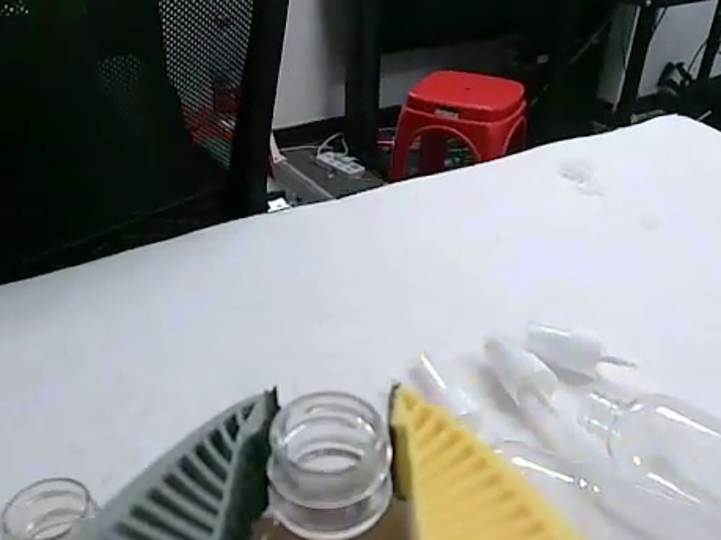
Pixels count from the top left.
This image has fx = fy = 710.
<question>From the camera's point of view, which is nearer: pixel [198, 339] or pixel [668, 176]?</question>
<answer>pixel [198, 339]</answer>
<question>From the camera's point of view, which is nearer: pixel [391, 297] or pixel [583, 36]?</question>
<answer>pixel [391, 297]</answer>
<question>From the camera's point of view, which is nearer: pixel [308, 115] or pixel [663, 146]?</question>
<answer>pixel [663, 146]</answer>
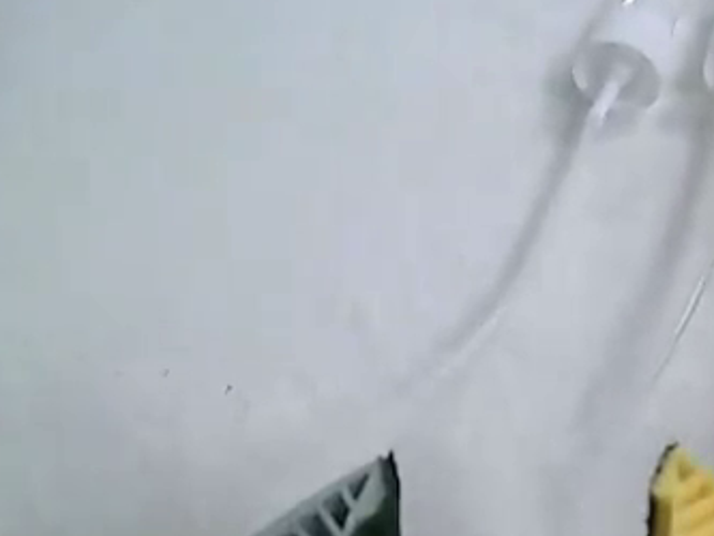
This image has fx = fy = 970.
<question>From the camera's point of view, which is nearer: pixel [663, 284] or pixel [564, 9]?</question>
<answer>pixel [663, 284]</answer>
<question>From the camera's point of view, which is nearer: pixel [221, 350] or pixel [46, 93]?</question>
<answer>pixel [221, 350]</answer>
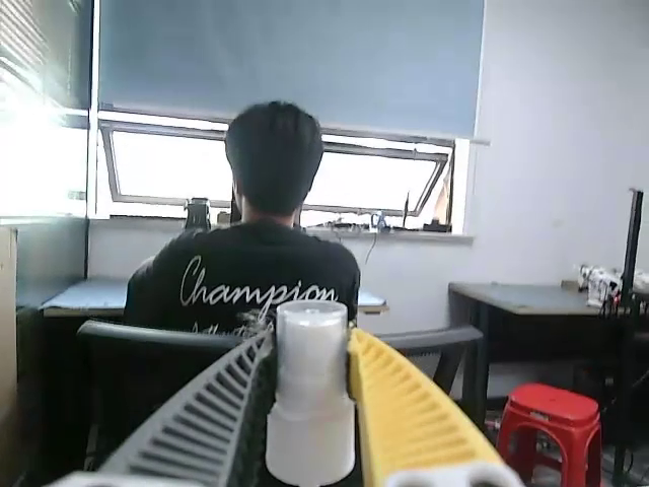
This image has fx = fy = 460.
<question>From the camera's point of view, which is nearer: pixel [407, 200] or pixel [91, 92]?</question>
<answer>pixel [91, 92]</answer>
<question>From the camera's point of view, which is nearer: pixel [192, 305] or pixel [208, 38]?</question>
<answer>pixel [192, 305]</answer>
